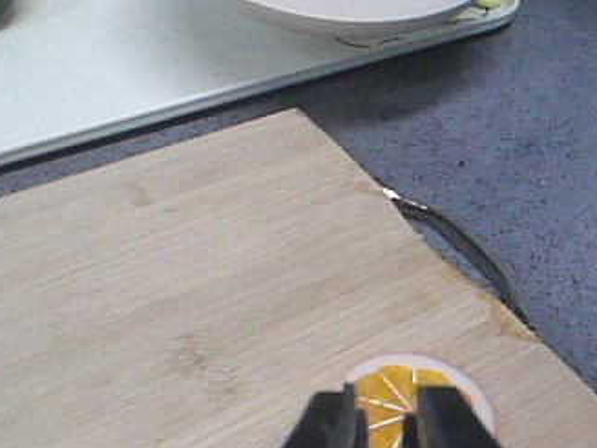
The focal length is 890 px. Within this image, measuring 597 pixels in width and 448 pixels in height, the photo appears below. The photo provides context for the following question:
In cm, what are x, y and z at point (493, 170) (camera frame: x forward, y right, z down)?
(44.9, 9.9, -2.7)

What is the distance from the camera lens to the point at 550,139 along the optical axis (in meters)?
0.470

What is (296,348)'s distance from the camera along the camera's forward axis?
339 mm

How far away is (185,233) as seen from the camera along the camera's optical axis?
0.386 metres

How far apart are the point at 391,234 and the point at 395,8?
0.141m

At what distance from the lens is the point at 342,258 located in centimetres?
37.5

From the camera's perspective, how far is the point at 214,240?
38.3cm

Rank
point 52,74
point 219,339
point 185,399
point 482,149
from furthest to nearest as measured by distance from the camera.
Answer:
1. point 52,74
2. point 482,149
3. point 219,339
4. point 185,399

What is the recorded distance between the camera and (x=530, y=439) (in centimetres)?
30.8

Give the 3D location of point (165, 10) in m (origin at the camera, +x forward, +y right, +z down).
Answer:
(0.552, -0.079, -0.128)

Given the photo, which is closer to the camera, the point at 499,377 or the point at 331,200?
the point at 499,377

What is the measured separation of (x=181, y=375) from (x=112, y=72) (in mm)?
226

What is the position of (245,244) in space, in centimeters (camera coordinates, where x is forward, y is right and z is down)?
(38.1, -2.2, 0.9)

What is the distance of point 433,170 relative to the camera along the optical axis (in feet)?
1.470

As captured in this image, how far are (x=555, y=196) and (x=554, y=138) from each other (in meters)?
0.050

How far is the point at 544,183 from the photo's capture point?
1.447 feet

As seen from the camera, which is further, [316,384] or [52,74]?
[52,74]

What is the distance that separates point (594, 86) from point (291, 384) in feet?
0.949

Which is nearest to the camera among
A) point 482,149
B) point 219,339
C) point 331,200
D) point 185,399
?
point 185,399

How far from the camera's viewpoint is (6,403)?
1.049ft

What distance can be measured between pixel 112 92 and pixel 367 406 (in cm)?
24.9

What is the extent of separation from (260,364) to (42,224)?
120mm
